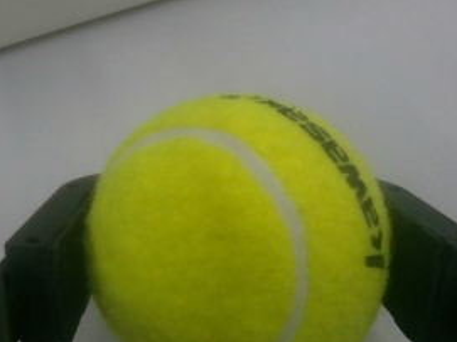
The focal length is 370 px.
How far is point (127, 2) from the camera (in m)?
0.20
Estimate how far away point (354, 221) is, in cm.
6.3
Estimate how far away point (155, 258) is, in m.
0.06
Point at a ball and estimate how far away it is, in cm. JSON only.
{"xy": [236, 245], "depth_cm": 6.1}
